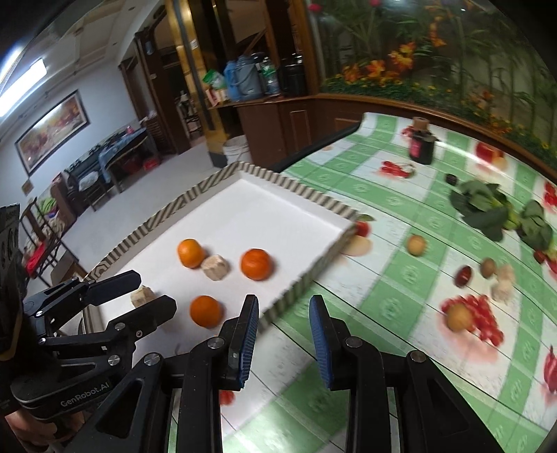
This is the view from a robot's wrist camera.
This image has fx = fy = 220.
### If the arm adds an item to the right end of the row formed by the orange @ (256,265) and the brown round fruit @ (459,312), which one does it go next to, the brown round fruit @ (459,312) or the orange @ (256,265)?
the brown round fruit

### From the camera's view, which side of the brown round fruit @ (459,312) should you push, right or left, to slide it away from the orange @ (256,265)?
left

